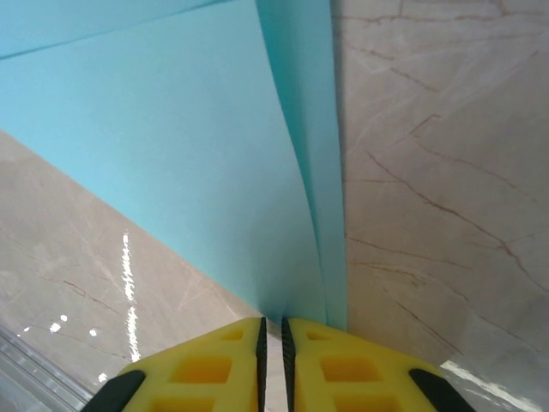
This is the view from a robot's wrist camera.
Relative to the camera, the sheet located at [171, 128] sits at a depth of 74 mm.
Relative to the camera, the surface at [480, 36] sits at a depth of 46 mm.
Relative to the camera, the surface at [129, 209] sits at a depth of 99 mm.
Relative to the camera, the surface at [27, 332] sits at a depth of 203 mm.
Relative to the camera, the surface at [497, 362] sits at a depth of 68 mm.
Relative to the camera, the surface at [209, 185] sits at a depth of 77 mm.
